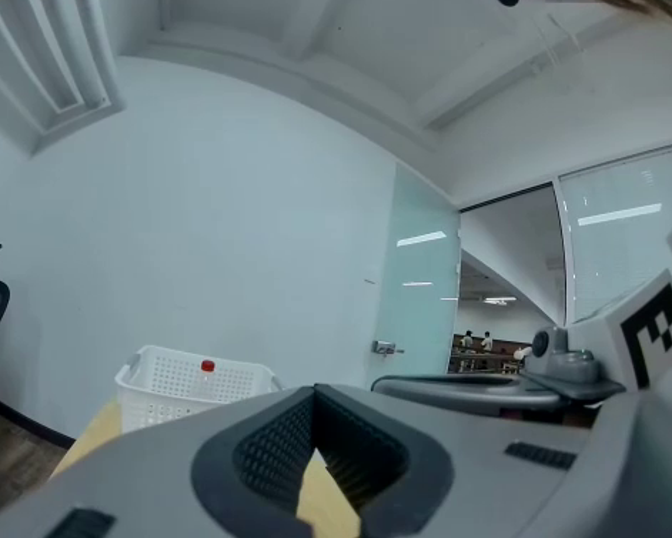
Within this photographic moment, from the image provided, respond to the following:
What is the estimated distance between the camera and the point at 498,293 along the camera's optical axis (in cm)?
440.8

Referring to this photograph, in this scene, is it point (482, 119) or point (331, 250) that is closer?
point (331, 250)

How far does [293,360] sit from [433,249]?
56.44 inches

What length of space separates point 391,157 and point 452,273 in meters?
1.163

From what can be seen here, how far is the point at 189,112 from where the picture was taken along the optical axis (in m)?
0.972

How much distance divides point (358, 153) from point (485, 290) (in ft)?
14.863

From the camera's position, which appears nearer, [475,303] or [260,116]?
[260,116]

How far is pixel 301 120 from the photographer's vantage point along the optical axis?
1347 millimetres

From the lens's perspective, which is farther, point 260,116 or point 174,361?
point 260,116

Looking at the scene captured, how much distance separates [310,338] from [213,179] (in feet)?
3.505

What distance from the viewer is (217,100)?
106.6cm

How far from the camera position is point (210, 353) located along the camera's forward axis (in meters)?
0.927

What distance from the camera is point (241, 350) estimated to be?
1.007 metres

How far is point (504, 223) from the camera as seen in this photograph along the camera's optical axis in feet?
9.691

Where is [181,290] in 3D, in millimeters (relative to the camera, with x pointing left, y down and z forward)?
(757, 100, 899)

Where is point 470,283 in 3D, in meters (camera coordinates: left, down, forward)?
(-2.889, 0.281, 4.279)

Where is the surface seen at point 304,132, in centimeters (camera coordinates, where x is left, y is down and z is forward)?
(20.1, -95.6, 134.6)

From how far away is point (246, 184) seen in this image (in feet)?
3.665

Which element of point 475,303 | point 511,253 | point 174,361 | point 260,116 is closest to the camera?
point 174,361

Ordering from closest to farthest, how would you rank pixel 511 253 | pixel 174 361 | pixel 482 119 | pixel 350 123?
pixel 174 361 → pixel 350 123 → pixel 482 119 → pixel 511 253

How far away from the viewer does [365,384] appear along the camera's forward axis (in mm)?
1356

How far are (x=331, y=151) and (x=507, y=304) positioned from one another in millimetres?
5437

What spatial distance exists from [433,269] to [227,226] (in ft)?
5.193
